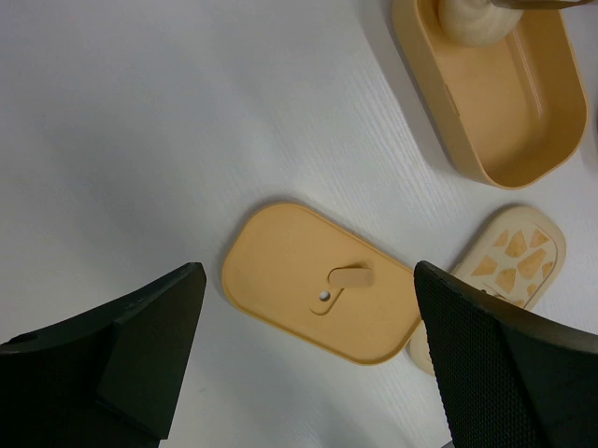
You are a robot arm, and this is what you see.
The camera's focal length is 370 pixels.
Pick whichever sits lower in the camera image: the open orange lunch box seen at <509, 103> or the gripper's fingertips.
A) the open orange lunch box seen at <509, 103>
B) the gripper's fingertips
B

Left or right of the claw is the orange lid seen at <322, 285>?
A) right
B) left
A

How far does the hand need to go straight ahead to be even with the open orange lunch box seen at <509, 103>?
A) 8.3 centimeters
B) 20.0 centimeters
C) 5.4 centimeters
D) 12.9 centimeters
B

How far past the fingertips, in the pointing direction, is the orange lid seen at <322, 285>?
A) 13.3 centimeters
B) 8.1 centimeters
B

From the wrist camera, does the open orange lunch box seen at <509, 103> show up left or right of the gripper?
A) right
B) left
A

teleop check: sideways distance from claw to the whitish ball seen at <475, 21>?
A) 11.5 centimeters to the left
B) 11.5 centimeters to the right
B

